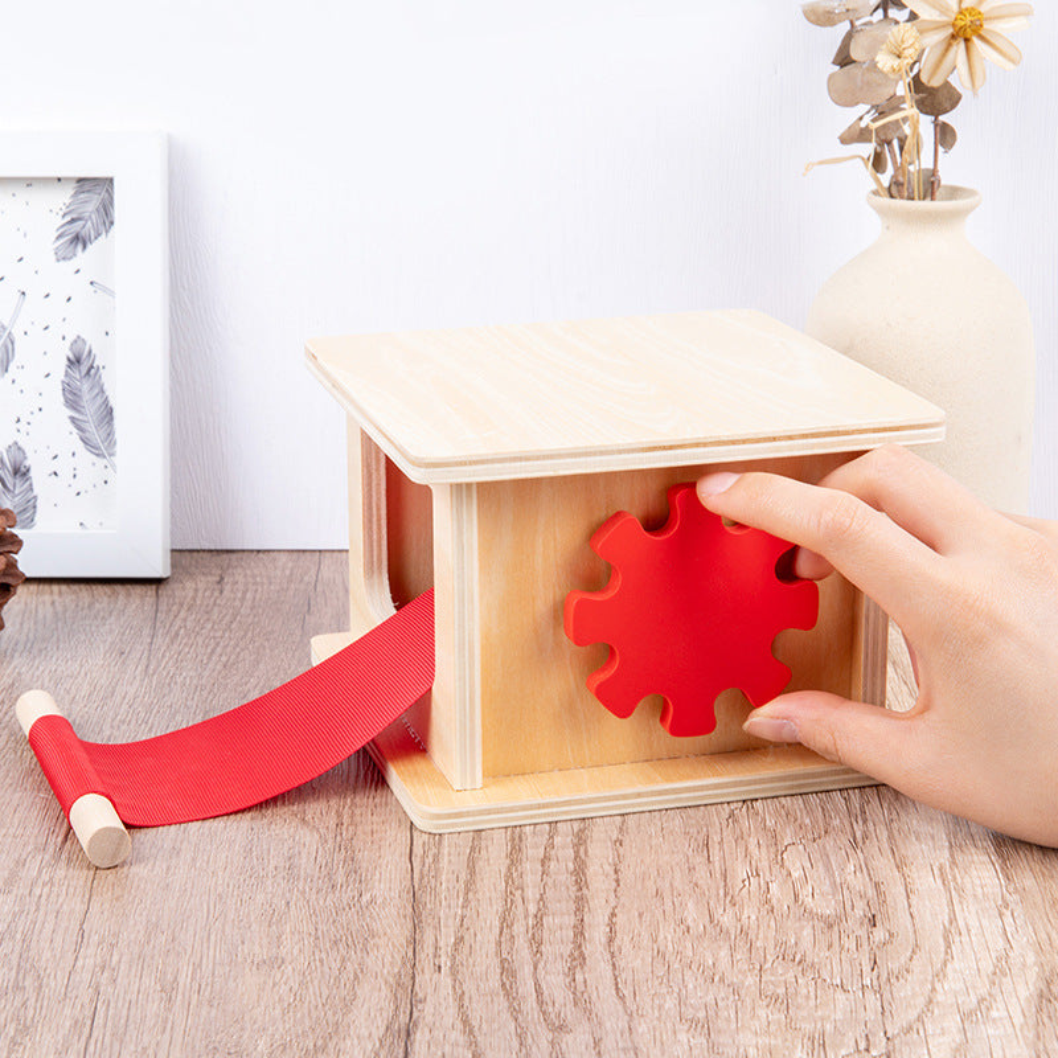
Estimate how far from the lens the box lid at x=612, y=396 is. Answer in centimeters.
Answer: That's 72.1 cm.
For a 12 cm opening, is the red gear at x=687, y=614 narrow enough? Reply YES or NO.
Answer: YES
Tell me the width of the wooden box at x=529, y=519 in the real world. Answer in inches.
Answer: It measures about 7.0 in.
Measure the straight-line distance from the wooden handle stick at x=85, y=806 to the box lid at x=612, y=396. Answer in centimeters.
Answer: 19.8 cm or so.
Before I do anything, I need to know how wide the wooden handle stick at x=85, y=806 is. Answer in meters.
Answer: I'd estimate 0.012 m.
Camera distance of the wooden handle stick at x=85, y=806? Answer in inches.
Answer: I'd say 27.2 in.
